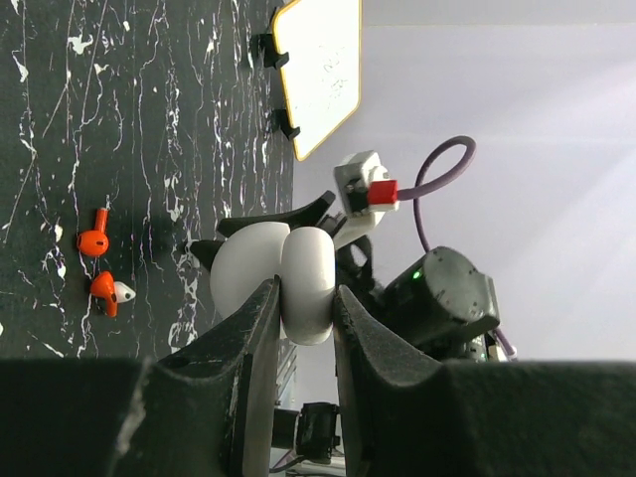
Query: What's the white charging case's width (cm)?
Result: 1.9 cm
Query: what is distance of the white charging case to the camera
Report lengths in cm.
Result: 13.6 cm
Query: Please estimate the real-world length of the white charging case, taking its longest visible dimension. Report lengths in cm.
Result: 4.4 cm
